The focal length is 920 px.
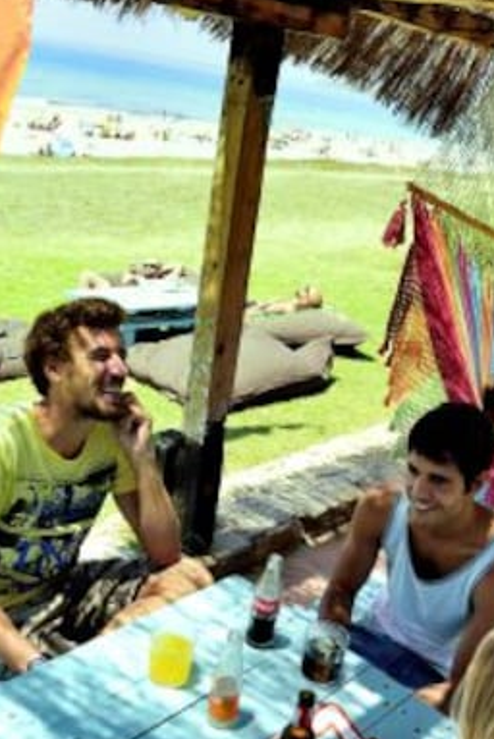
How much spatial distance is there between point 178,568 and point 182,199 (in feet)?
32.3

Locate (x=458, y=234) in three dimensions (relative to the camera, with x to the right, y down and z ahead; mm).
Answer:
(730, -465, 3180)

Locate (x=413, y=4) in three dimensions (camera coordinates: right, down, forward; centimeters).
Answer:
(52, -113, 290)

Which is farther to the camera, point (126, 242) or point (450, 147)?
point (126, 242)

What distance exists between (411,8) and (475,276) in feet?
3.01

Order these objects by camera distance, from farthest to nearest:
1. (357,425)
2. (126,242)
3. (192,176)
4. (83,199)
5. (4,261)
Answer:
1. (192,176)
2. (83,199)
3. (126,242)
4. (4,261)
5. (357,425)

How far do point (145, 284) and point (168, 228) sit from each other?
3733 millimetres

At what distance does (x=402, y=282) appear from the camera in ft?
10.0

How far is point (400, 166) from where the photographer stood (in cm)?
2289

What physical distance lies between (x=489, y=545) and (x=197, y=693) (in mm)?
746

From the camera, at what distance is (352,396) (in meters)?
5.35

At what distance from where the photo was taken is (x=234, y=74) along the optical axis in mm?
2684

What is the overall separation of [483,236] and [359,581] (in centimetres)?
156

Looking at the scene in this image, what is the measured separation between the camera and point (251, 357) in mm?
5158

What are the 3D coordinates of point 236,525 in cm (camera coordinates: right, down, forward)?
(-4, 58, 334)

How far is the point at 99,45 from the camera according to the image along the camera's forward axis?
61897mm

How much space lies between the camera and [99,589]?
2202 millimetres

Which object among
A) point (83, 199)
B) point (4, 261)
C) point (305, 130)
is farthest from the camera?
point (305, 130)

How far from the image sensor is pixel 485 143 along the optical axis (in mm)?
3272

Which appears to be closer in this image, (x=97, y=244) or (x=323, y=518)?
(x=323, y=518)

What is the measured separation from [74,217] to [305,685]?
27.4 feet

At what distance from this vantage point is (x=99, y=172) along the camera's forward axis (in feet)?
44.0
